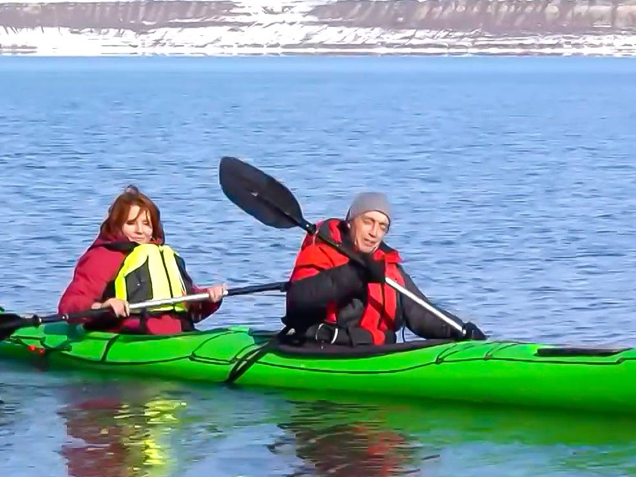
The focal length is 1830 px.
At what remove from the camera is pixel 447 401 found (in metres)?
11.6

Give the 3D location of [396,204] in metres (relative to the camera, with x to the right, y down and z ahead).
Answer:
(1.20, -0.52, 27.85)

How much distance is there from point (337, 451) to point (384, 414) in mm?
972

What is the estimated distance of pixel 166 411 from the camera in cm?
1168

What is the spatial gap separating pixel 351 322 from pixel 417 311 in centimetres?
43

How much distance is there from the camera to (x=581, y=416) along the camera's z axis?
11.2 metres

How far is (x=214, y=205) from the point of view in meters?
27.0

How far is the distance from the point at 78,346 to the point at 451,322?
2.83 m

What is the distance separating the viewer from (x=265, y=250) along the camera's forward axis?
68.9ft

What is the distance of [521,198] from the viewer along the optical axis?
28.5 m

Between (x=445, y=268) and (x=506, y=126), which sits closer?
(x=445, y=268)

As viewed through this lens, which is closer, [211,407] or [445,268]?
[211,407]

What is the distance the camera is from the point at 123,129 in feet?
174

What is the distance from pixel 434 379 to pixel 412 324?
47 cm

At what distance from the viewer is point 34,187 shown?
3036cm

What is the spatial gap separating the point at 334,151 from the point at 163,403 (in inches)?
1201

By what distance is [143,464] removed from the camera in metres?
10.2

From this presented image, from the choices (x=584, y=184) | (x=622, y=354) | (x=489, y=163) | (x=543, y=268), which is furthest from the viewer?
(x=489, y=163)

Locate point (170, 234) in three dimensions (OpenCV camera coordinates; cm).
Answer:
(-187, -5, 2333)

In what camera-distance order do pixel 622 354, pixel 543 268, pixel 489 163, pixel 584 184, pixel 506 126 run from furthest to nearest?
pixel 506 126, pixel 489 163, pixel 584 184, pixel 543 268, pixel 622 354

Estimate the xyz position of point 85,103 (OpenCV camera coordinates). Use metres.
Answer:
(-9.82, -5.72, 77.63)

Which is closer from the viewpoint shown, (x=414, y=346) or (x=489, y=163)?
(x=414, y=346)

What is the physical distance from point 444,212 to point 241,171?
1361 centimetres
